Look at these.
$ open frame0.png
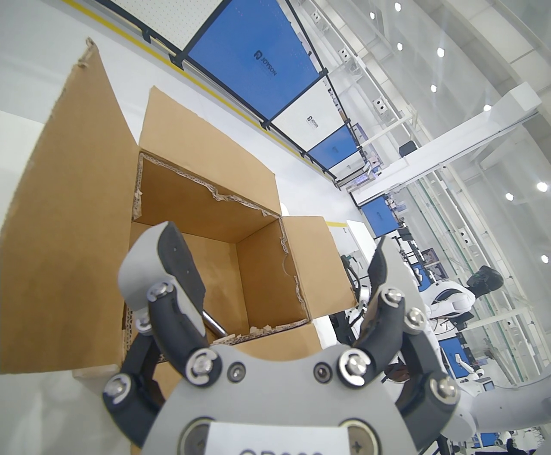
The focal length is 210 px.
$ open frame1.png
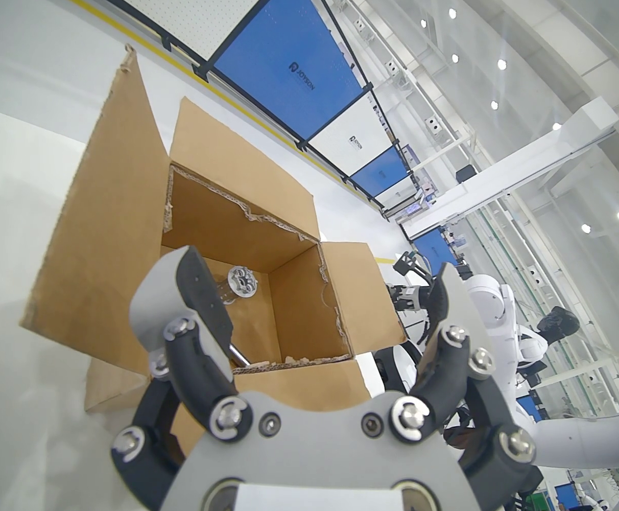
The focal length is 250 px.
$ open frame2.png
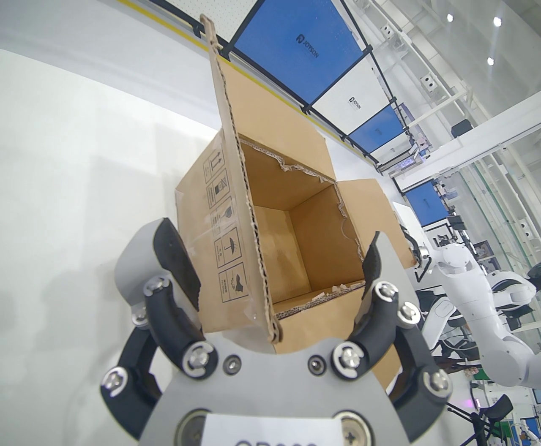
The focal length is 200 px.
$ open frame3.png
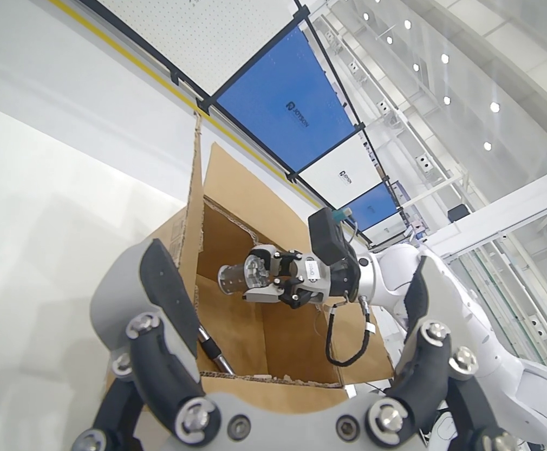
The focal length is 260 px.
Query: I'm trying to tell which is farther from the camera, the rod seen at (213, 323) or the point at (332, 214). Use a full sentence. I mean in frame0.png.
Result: In terms of distance to the camera, between the rod seen at (213, 323) and the point at (332, 214) the larger belongs to the point at (332, 214).
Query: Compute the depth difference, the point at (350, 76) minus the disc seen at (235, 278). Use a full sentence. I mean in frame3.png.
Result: Along the optical axis, the point at (350, 76) is offset behind the disc seen at (235, 278) by 20.1 feet.
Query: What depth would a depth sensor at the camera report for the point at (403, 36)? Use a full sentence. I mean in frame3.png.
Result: The photo places the point at (403, 36) at a depth of 22.1 feet.
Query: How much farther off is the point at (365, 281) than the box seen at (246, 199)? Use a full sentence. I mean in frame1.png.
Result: The distance from the camera to the point at (365, 281) minus the distance to the box seen at (246, 199) comes out to 0.4 feet.
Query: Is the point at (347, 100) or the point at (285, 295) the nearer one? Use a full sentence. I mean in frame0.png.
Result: Between the point at (347, 100) and the point at (285, 295), the lens is nearest to the point at (285, 295).
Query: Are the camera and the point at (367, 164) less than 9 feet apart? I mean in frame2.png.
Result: no
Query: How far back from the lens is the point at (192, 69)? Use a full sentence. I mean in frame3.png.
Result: Seen from the camera, the point at (192, 69) lies at a depth of 7.1 feet.
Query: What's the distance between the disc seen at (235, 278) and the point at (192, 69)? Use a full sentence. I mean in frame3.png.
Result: Taking depth into account, the disc seen at (235, 278) and the point at (192, 69) are 7.6 feet apart.
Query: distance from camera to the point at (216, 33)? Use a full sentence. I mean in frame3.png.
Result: The point at (216, 33) sits 6.5 feet from the camera.
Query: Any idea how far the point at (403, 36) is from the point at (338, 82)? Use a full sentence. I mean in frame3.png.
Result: The distance from the point at (403, 36) to the point at (338, 82) is 20.4 feet.
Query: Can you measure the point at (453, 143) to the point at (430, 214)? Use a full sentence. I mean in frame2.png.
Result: Between the point at (453, 143) and the point at (430, 214), the distance is 6.6 feet.
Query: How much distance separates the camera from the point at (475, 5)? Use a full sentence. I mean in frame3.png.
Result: Measured from the camera, the point at (475, 5) is 18.4 feet away.
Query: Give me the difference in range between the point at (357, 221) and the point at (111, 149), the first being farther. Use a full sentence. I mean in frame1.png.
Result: Relative to the camera, the point at (357, 221) is deeper than the point at (111, 149) by 11.9 feet.
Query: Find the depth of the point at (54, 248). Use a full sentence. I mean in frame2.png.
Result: Measured from the camera, the point at (54, 248) is 0.7 feet away.
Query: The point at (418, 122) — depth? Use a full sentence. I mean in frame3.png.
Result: The range from the camera to the point at (418, 122) is 23.0 feet.
